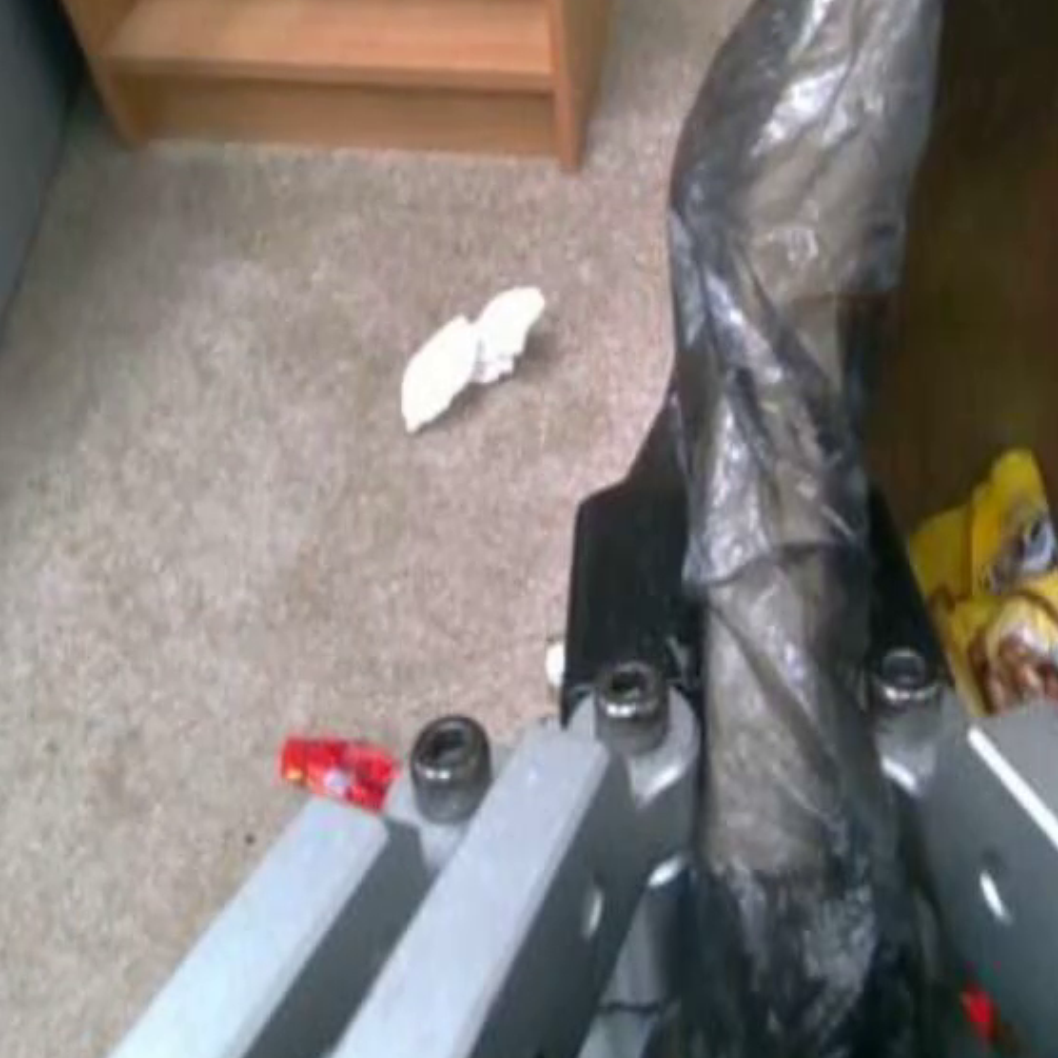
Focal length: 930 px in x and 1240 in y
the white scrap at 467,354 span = 11.0 centimetres
